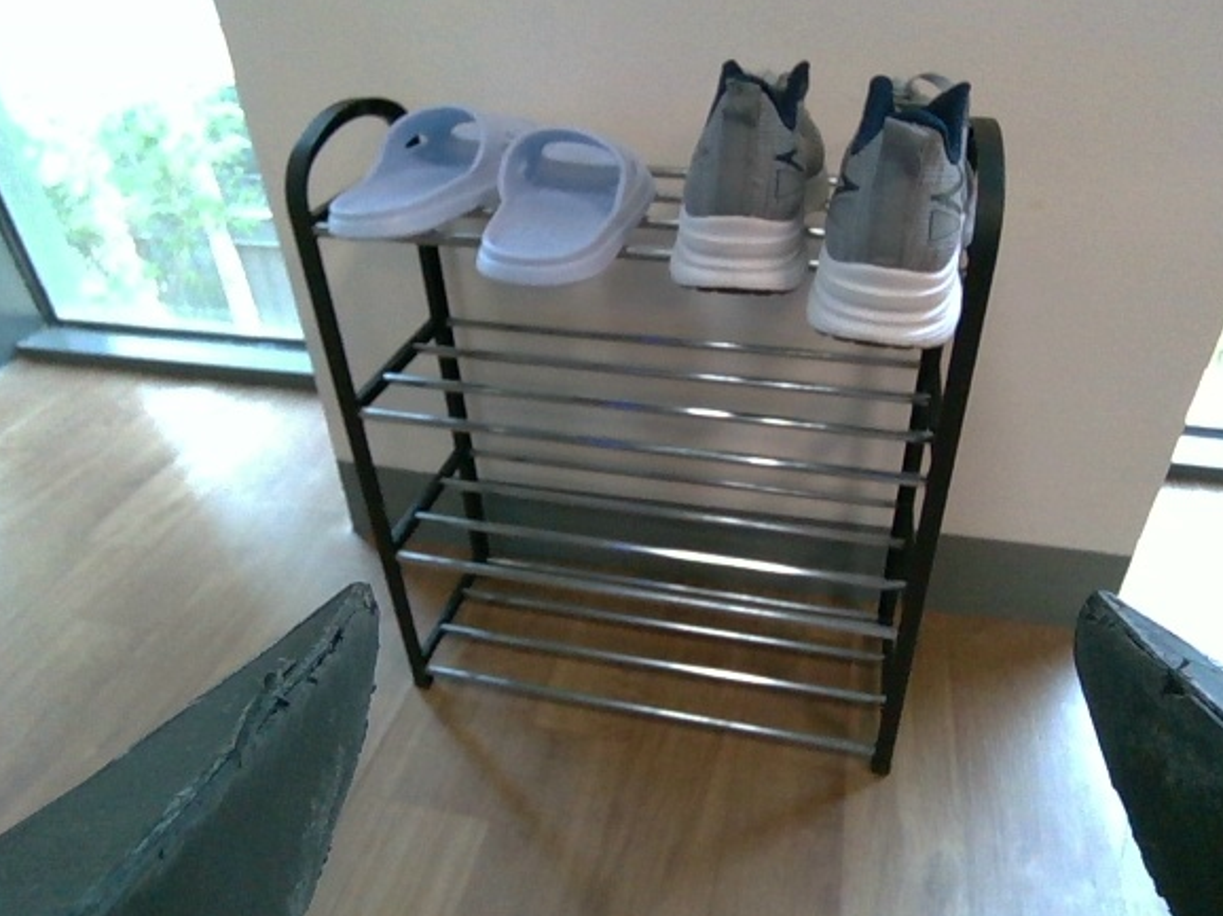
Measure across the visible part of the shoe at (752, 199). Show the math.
Physical size ≈ 12.3 cm
Opposite edges: (736, 289), (775, 81)
Size in the image = √((775 − 736)² + (289 − 81)²) = 212 px
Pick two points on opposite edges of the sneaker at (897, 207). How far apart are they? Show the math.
Physical size ≈ 12.5 cm
Opposite edges: (879, 344), (911, 107)
Size in the image = √((911 − 879)² + (344 − 107)²) = 239 px
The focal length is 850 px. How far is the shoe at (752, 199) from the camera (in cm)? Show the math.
Depth = focal length × physical size / size in the image = 850 × 12.3 / 212 = 49.3 cm
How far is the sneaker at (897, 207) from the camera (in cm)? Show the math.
Depth = focal length × physical size / size in the image = 850 × 12.5 / 239 = 44.5 cm
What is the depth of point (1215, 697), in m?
0.078
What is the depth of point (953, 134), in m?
0.442
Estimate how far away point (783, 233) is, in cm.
50.6
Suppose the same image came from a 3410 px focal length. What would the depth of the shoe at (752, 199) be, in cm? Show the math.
Depth = focal length × physical size / size in the image = 3410 × 12.3 / 212 = 197.8 cm
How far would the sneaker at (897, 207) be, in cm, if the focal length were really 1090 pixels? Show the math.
Depth = focal length × physical size / size in the image = 1090 × 12.5 / 239 = 57.0 cm
